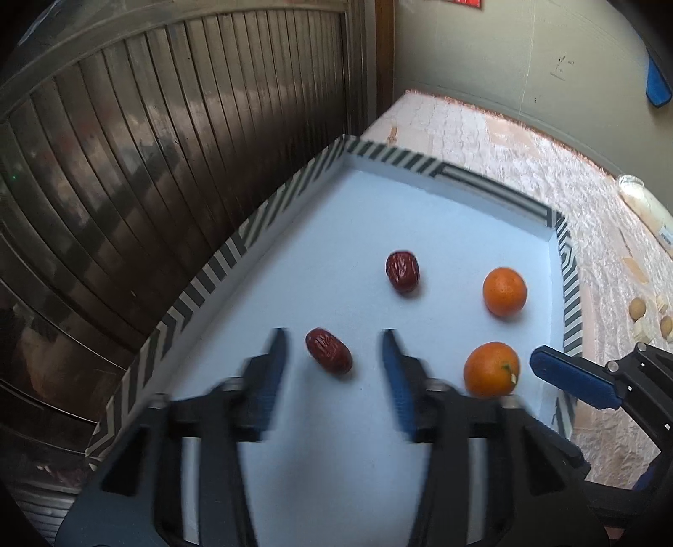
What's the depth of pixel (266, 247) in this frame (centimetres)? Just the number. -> 18.2
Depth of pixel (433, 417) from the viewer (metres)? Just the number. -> 0.065
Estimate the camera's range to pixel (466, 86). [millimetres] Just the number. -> 494
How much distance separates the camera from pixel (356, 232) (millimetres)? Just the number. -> 193
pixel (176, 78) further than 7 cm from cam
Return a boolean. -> True
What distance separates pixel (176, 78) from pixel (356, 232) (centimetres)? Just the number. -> 21.9
